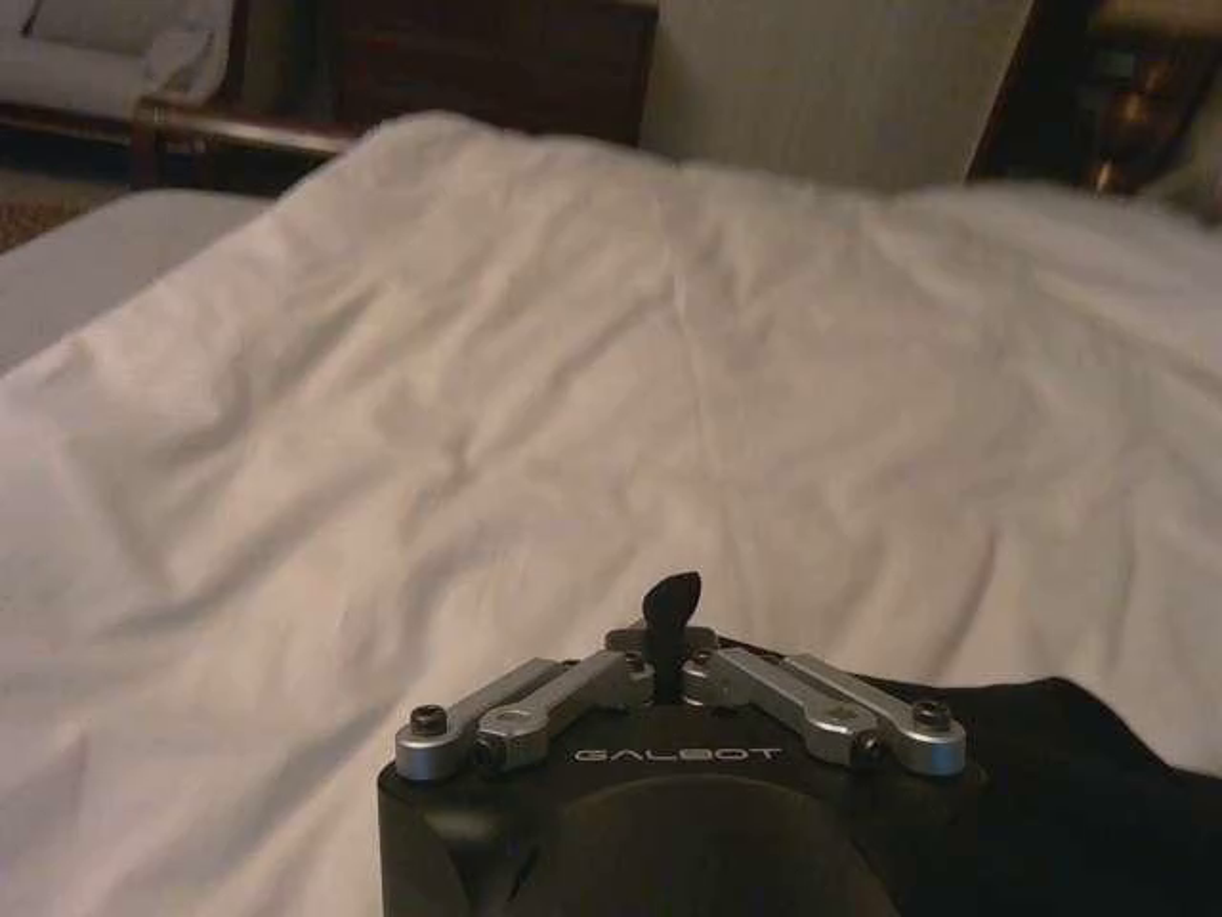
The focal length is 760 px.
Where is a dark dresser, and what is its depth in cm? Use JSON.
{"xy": [527, 65], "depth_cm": 266.3}
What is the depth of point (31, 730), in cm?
28.5
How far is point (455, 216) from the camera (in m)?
0.951
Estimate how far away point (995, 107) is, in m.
3.206
